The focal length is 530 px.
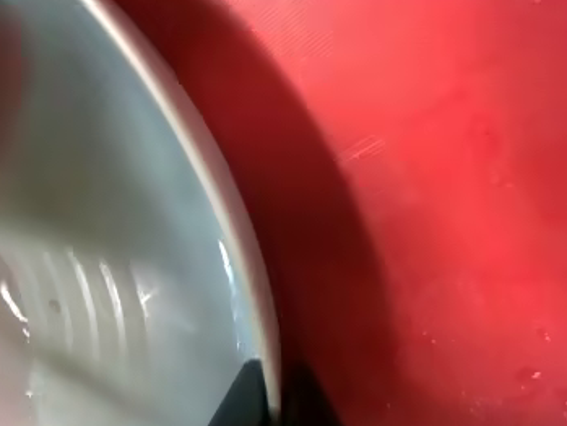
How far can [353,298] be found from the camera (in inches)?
3.53

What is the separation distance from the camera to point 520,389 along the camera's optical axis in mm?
84

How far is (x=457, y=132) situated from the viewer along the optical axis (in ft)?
0.25

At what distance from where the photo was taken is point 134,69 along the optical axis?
0.288 feet

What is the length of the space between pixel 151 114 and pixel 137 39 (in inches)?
0.50

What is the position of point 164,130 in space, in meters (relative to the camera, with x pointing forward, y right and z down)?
(0.090, -0.020, -0.014)

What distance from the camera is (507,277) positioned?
0.08 metres

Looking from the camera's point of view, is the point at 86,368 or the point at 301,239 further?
the point at 86,368

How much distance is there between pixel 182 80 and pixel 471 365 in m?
0.07

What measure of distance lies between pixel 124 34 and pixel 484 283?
0.07 meters

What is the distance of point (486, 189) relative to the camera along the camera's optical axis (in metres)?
0.08

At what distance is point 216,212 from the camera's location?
0.09 metres

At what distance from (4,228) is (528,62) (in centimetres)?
10.6

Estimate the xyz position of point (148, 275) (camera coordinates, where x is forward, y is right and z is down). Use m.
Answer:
(0.103, -0.026, 0.012)

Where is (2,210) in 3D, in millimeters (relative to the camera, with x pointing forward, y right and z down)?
(112, -61, -1)

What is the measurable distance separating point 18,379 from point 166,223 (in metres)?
0.06

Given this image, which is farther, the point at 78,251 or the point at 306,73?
the point at 78,251

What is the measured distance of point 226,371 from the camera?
0.10 m

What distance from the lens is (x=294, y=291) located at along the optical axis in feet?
0.31

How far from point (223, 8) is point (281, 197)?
0.03 metres

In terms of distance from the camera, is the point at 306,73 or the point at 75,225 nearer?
the point at 306,73
